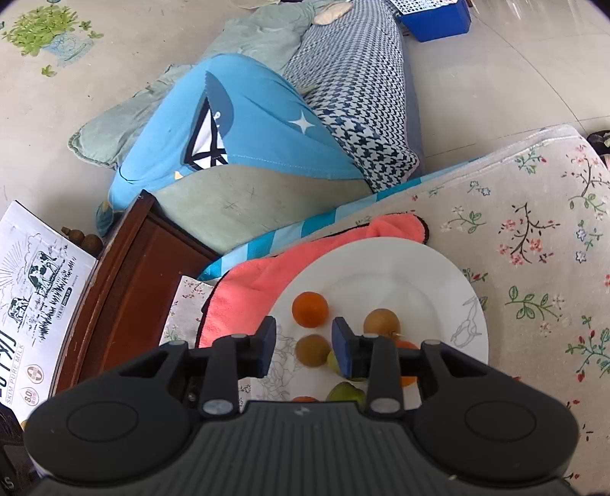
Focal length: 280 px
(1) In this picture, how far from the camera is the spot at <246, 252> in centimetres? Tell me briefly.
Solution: In camera coordinates, the spot at <246, 252> has a depth of 44.4 cm.
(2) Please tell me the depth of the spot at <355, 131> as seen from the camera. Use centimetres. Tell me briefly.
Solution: The spot at <355, 131> has a depth from the camera of 36.0 cm.
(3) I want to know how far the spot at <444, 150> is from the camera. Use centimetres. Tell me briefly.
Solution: The spot at <444, 150> appears at a camera distance of 70.8 cm.
